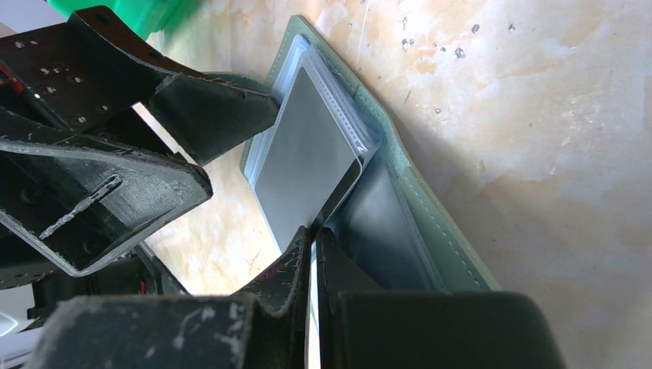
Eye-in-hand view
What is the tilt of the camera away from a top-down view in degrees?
50
